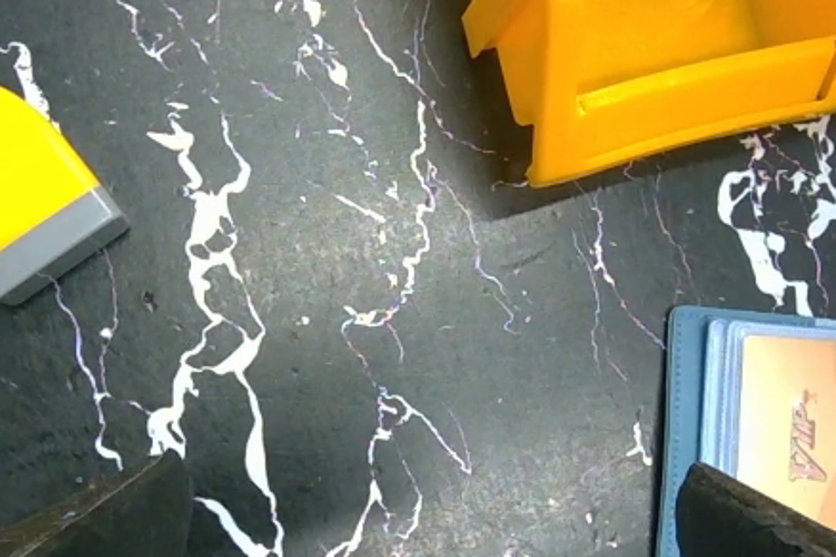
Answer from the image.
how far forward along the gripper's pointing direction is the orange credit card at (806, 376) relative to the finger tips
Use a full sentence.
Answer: Depth-wise, along the approach, the orange credit card at (806, 376) lies in front of the fingers by 105 mm.
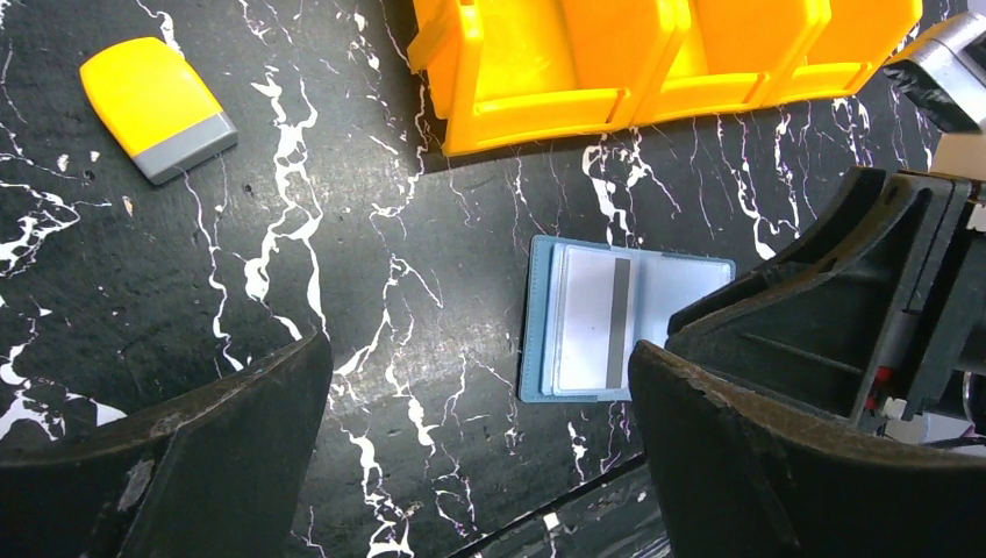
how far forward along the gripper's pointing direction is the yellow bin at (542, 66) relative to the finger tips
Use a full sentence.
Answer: Depth-wise, along the approach, the yellow bin at (542, 66) lies in front of the fingers by 221 mm.
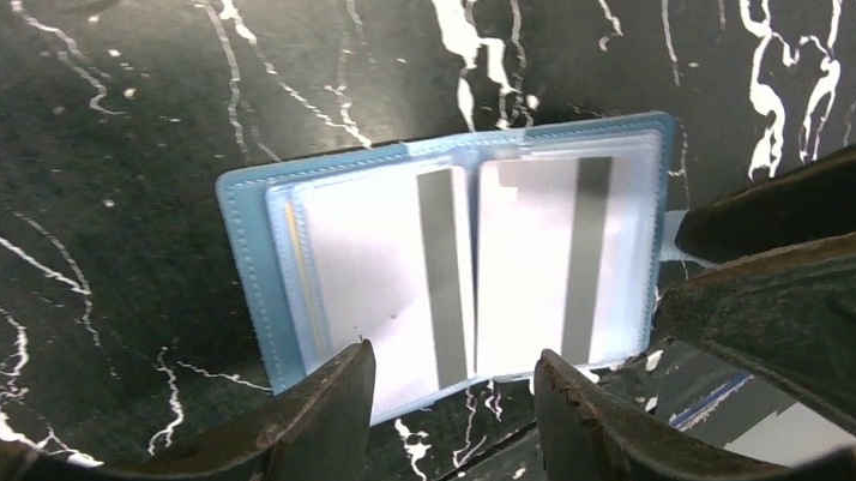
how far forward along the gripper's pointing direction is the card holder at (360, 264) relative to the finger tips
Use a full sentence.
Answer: Depth-wise, along the approach, the card holder at (360, 264) lies in front of the fingers by 33 mm.
